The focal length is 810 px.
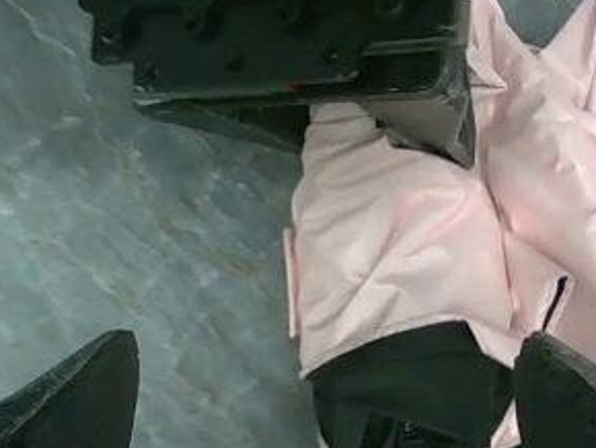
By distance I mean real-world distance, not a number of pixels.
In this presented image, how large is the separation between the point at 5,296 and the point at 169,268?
0.046m

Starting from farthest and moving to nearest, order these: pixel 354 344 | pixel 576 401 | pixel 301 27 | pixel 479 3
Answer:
pixel 479 3 → pixel 354 344 → pixel 301 27 → pixel 576 401

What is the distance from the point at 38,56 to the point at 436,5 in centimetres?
13.8

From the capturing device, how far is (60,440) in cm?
11.0

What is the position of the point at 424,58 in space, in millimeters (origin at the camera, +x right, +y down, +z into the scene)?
(23, -30, 148)

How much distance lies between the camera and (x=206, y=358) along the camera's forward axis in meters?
0.240

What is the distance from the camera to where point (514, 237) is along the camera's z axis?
0.709ft

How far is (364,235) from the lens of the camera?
8.00 inches

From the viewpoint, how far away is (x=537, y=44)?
0.897 feet

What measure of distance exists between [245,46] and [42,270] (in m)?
0.109

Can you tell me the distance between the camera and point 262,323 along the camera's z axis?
24.4cm

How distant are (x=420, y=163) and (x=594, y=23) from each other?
8.3 centimetres

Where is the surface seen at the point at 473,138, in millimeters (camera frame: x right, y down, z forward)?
(47, -23, 214)

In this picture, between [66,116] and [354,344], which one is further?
[66,116]

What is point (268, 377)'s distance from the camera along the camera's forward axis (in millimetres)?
244

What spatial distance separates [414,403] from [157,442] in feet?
0.266

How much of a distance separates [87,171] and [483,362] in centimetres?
12.4

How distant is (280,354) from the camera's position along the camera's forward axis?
24.5 centimetres

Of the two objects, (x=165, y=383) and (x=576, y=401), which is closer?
(x=576, y=401)

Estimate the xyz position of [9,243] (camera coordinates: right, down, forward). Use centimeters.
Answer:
(-8.1, 0.6, 23.0)

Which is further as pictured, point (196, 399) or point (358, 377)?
point (196, 399)

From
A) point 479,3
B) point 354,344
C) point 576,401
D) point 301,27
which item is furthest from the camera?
point 479,3

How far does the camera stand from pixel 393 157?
0.209 meters
